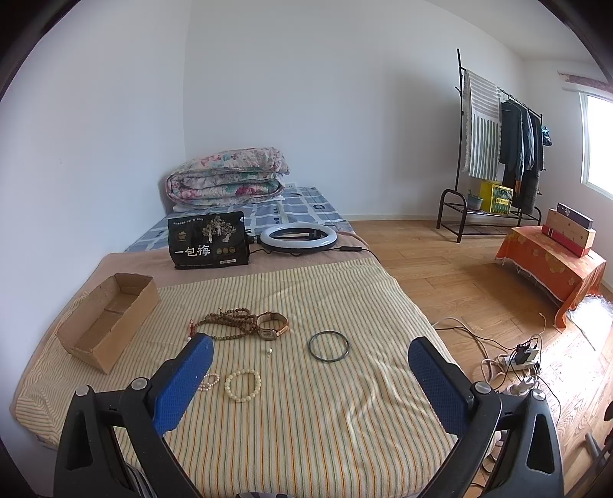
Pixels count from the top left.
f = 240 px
Operator: Estimate the camera's range to the surface at x=479, y=267.
Robot: From where the picture was taken, the surface at x=479, y=267 is about 49.9 inches away.
Operator: Is it the surface at x=315, y=178 or the surface at x=220, y=180 that's farther from the camera?
Robot: Depth comparison of the surface at x=315, y=178 and the surface at x=220, y=180: the farther is the surface at x=315, y=178.
Operator: The surface at x=290, y=341 is how far from the striped sheet at x=307, y=441?
Robot: The estimated distance from the surface at x=290, y=341 to the striped sheet at x=307, y=441 is 7.4 inches.
Operator: Distance of the striped sheet at x=307, y=441 from the lens?
Robot: The estimated depth of the striped sheet at x=307, y=441 from the camera is 9.5 inches.
Operator: Please determine whether the surface at x=209, y=236 is closer to the camera than the surface at x=322, y=169. Reply YES or NO.
Robot: YES.
Operator: Could you tell me how far apart the surface at x=322, y=169 and the surface at x=479, y=267 really are?
Robot: distance from the surface at x=322, y=169 to the surface at x=479, y=267 is roughly 54.1 inches
